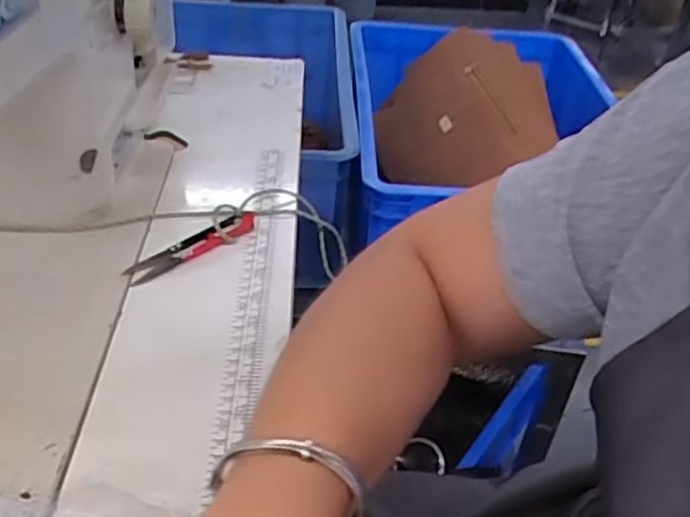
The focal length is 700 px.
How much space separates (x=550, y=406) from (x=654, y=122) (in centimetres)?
67.4

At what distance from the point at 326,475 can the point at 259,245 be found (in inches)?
11.31

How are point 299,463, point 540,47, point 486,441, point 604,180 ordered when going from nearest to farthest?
1. point 299,463
2. point 604,180
3. point 486,441
4. point 540,47

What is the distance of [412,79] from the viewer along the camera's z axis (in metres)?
1.065

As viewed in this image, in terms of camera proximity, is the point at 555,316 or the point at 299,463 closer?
the point at 299,463

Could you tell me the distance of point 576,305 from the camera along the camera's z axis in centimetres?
31.7

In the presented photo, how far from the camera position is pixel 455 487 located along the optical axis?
1.830ft

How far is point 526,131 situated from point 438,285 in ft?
1.962

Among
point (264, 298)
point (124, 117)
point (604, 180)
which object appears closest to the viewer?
point (604, 180)

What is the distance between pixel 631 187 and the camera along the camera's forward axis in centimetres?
29.5

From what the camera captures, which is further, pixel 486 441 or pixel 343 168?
pixel 486 441

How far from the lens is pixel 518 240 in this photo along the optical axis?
0.324m

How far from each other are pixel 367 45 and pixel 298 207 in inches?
22.07

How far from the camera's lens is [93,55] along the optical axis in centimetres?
49.5

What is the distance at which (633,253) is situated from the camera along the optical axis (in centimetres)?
28.7

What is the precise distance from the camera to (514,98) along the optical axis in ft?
3.000

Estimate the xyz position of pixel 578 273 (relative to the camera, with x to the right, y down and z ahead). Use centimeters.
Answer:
(10.4, 0.7, 31.1)

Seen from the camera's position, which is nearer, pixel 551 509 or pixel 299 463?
pixel 299 463

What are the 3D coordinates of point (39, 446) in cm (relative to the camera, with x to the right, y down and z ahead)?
(-16.2, 10.0, 36.9)

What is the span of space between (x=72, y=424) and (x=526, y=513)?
326 millimetres

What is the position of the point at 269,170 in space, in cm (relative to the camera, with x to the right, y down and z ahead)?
(-6.5, -7.6, 59.9)

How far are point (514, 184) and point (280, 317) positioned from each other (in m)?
0.189

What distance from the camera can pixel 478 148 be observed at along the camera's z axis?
84.2 centimetres
